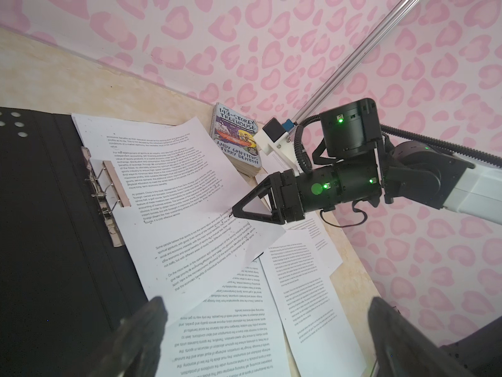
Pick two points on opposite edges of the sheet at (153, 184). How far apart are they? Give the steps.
Real size: about 31.8 cm
Edges: (101, 117), (228, 280)
Apparent size = sqrt((228 - 101)^2 + (280 - 117)^2) = 207 px
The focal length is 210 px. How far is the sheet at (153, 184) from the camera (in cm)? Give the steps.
Distance = focal length * real size / apparent size = 210 * 31.8 / 207 = 32.3 cm
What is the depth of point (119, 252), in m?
0.26
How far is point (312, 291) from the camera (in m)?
0.46
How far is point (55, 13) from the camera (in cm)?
35.1
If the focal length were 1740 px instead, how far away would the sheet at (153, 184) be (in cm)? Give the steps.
Distance = focal length * real size / apparent size = 1740 * 31.8 / 207 = 267.3 cm
